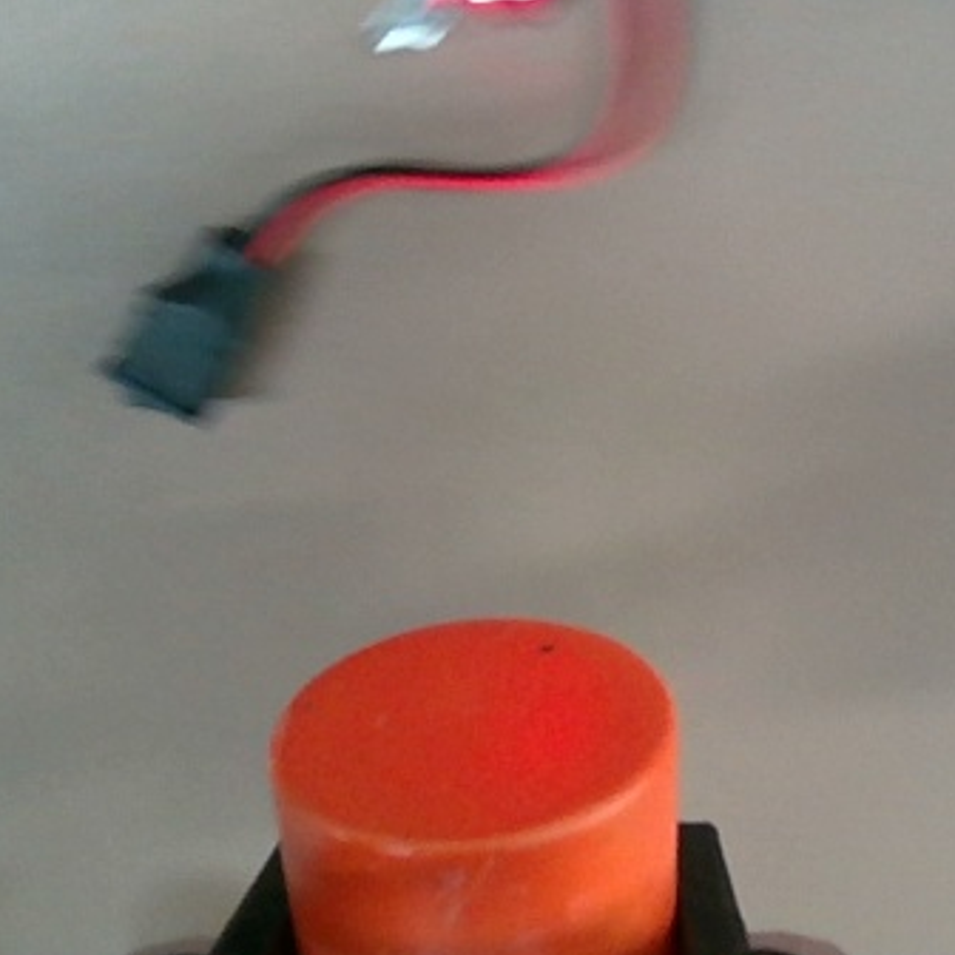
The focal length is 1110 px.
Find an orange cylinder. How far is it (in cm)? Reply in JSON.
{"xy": [478, 771], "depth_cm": 11.6}
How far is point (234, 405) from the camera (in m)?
0.224
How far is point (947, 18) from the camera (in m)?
0.189
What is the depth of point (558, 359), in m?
0.219
